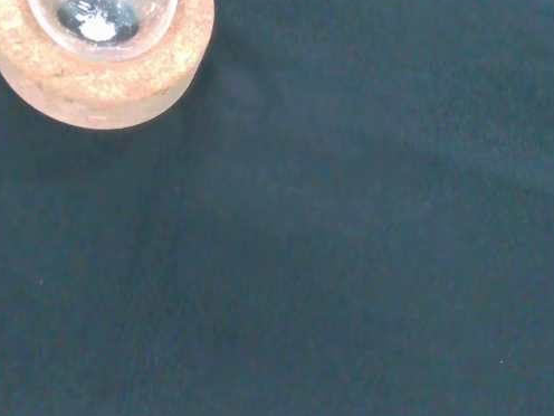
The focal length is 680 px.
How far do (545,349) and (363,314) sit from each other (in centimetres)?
8.2

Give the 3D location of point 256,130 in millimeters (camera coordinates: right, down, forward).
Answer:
(-8, -31, 271)

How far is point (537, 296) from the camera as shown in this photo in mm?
294

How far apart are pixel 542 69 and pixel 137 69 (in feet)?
0.64

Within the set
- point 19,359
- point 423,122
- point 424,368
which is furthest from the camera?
point 423,122

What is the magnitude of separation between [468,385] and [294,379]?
0.238 feet

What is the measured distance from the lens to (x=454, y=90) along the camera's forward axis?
304 millimetres

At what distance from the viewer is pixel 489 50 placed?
31.5 cm

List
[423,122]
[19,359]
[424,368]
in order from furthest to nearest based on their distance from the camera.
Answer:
1. [423,122]
2. [424,368]
3. [19,359]

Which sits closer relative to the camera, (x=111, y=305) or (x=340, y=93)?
(x=111, y=305)

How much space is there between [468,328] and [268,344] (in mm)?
85

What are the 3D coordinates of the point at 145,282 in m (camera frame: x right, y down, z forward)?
(-0.047, 0.027, 0.244)

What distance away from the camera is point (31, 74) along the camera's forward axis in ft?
0.72

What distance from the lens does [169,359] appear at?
24.1cm

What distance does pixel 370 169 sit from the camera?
282mm

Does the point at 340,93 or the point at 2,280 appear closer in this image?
the point at 2,280

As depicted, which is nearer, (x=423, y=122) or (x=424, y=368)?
(x=424, y=368)

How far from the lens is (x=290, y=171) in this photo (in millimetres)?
271

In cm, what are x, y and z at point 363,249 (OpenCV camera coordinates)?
(3.5, 1.7, 27.4)

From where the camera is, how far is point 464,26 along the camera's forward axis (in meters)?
0.31

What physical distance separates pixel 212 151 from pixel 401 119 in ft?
0.28

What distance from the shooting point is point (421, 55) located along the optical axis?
0.30 m
